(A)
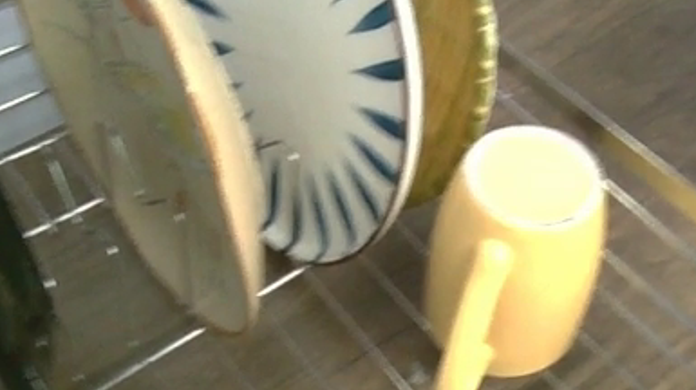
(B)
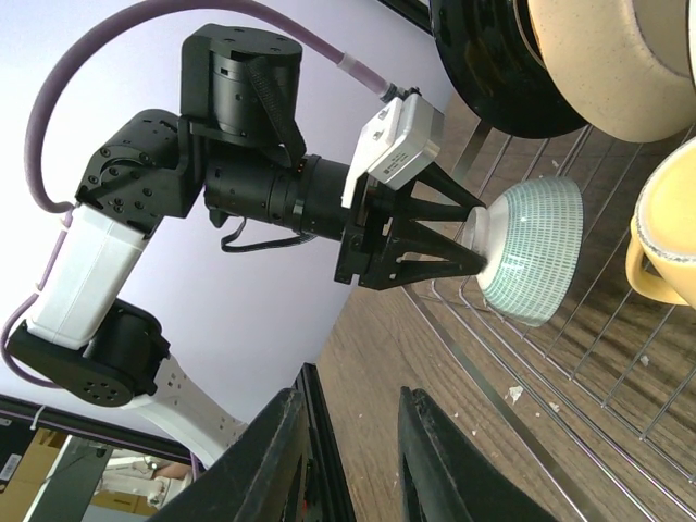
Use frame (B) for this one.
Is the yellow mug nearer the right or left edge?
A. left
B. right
B
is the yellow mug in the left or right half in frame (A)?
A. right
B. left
A
